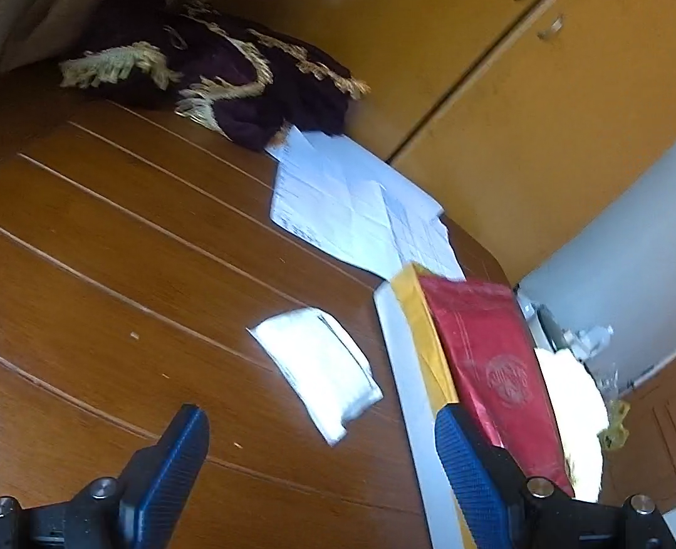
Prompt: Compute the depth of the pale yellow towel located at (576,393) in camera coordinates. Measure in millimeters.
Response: Depth: 262 mm.

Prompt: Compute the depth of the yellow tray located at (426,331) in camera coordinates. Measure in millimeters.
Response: Depth: 256 mm.

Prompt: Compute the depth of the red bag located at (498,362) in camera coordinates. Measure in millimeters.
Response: Depth: 242 mm.

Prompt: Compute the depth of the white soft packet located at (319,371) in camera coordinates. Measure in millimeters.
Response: Depth: 222 mm.

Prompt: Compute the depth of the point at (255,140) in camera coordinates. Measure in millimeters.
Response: Depth: 369 mm.

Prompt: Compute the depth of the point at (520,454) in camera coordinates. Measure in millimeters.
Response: Depth: 198 mm.

